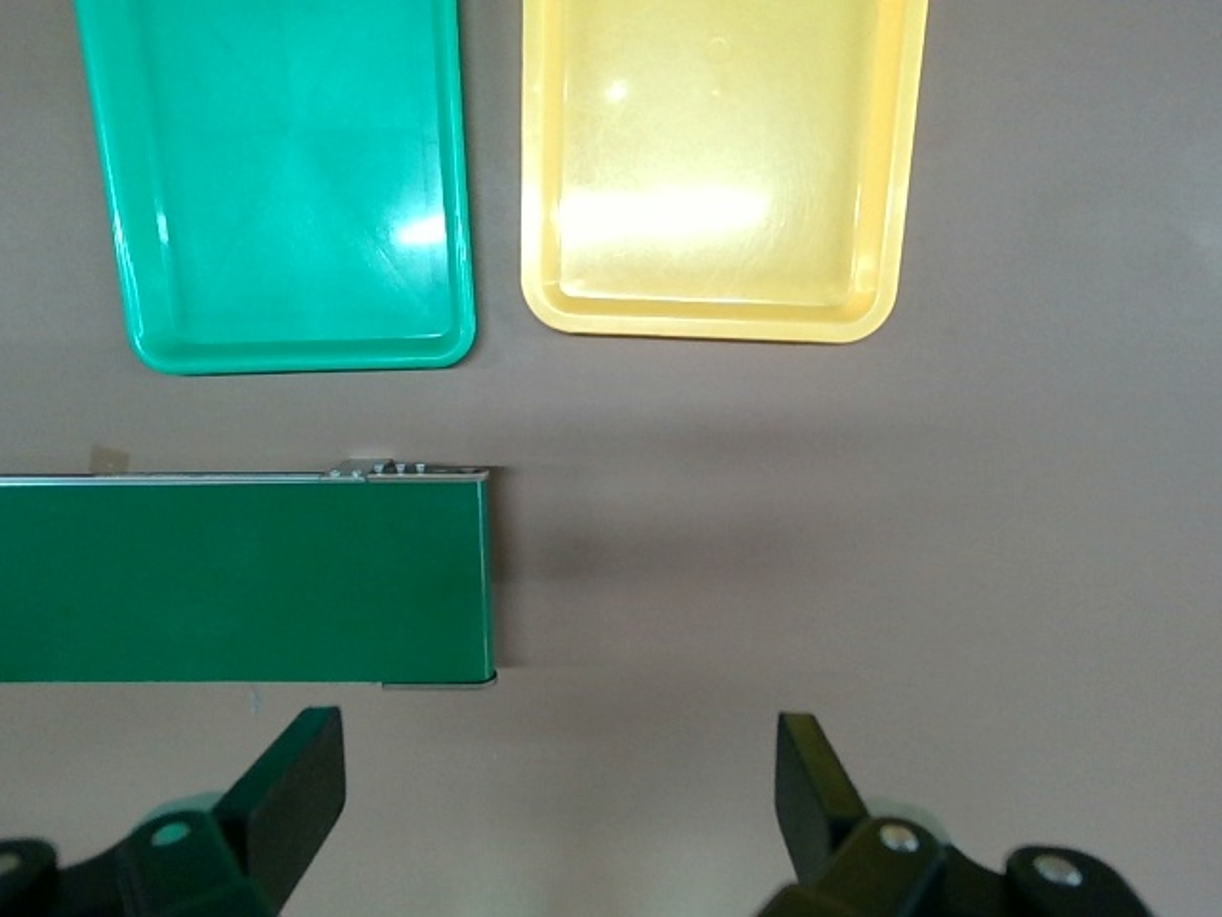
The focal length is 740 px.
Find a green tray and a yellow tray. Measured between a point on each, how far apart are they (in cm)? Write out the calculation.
Green tray: pixel (277, 182), depth ≈ 53.2 cm
Yellow tray: pixel (718, 165), depth ≈ 52.6 cm
Offset in the image plane ≈ 31.9 cm
Depth offset = 53.2 − 52.6 = 0.6 cm
Distance = √(offset in the image plane² + depth offset²) = √(31.9² + 0.6²) = 31.9 cm
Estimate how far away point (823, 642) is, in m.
0.60
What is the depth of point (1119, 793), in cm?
62.6
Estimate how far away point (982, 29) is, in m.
0.51
